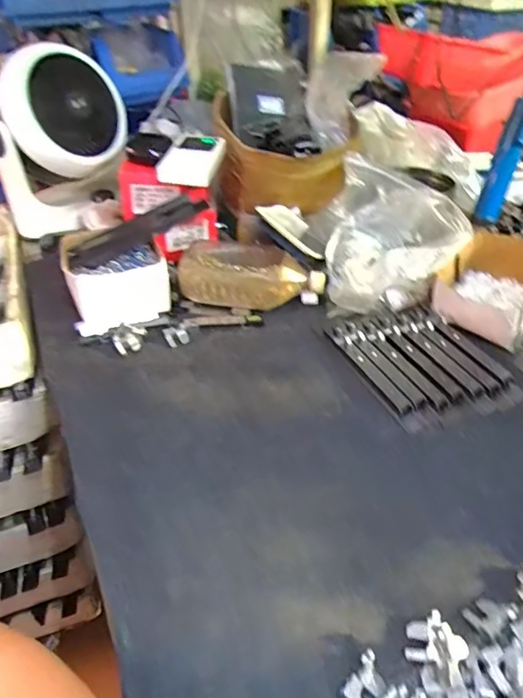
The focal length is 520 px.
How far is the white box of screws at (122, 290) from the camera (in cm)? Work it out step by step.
Endpoints: (65, 281), (170, 281)
Actual size ~ 14.8 cm
Apparent size = 170 - 65 = 105 px
Distance = focal length * actual size / apparent size = 520 * 14.8 / 105 = 73.3 cm
